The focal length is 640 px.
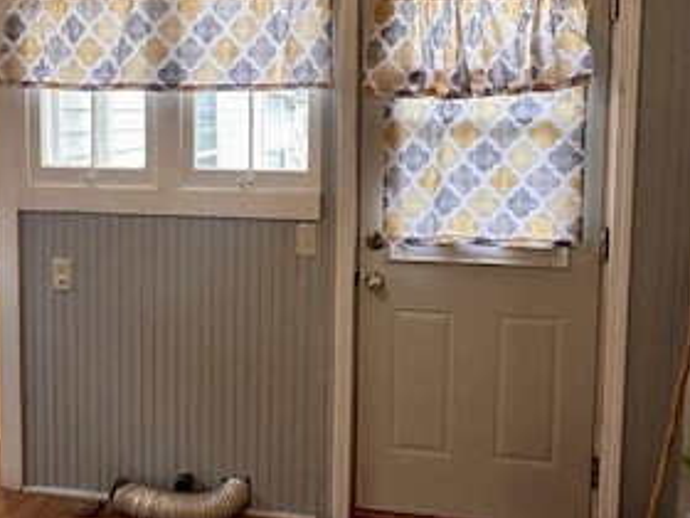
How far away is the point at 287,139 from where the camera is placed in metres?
2.26

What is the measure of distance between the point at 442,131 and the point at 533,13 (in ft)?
1.61

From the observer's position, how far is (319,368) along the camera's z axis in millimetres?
2415

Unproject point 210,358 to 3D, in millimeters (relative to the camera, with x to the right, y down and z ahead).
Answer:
(-517, 343, 2455)

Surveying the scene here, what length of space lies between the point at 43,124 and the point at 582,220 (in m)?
2.03

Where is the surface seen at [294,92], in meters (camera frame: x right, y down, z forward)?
(-0.19, -0.61, 2.21)

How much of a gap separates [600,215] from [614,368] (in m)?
0.51

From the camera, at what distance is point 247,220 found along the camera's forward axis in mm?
2317

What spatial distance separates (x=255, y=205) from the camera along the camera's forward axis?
229cm

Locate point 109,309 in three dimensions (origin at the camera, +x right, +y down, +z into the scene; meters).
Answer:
(-0.92, 0.17, 2.46)

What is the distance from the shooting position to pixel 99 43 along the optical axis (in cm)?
218

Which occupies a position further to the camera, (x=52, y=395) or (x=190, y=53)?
(x=52, y=395)

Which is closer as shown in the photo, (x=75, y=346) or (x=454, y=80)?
(x=454, y=80)

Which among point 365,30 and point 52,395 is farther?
point 52,395

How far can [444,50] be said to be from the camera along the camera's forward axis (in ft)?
6.84

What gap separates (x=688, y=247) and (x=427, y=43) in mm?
1080

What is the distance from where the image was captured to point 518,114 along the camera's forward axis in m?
2.16

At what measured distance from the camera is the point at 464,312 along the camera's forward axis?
7.77ft

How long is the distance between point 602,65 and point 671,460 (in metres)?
1.32

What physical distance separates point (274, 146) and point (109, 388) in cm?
114

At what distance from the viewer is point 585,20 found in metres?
2.05
